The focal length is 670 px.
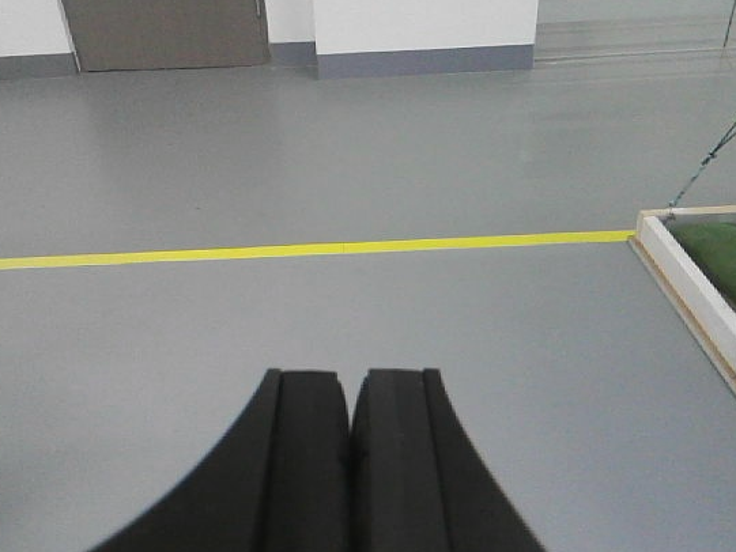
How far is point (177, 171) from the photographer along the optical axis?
7.410 ft

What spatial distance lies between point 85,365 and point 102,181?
949 mm

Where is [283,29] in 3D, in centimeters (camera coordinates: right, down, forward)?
(-39.4, -115.3, 308.7)

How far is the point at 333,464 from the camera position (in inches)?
4.25

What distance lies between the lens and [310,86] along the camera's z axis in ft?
9.547

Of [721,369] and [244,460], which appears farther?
[721,369]

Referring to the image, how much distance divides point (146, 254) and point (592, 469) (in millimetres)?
1246

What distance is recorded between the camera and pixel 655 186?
2036 millimetres

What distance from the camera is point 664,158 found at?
2182 mm

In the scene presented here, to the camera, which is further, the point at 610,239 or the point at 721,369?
the point at 610,239

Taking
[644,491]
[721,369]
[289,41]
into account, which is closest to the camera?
[644,491]

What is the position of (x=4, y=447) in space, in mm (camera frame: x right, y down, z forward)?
(-689, 326, 1287)

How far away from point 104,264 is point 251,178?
0.585 meters

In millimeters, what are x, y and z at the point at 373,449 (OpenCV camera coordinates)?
(1, 27, 106)

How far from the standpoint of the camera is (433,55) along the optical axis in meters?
2.930

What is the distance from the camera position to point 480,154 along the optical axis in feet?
7.432

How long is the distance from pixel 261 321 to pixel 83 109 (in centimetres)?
175.8

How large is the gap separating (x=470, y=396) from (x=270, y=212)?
925 millimetres

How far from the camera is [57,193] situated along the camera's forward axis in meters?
2.161

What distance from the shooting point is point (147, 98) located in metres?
2.878

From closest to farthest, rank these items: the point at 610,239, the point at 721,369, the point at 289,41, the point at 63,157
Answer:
the point at 721,369
the point at 610,239
the point at 63,157
the point at 289,41

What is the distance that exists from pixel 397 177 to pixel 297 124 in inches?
23.91
